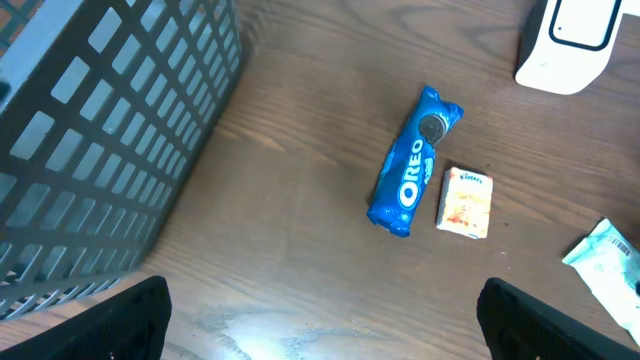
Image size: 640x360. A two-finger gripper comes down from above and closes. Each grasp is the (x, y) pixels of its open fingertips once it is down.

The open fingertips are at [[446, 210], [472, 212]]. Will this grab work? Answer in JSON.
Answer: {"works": false, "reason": "too_narrow"}

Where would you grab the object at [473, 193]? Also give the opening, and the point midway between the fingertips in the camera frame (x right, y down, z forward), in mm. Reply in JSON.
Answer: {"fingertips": [[430, 188], [491, 211]], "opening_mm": 78, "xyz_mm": [170, 23, 399]}

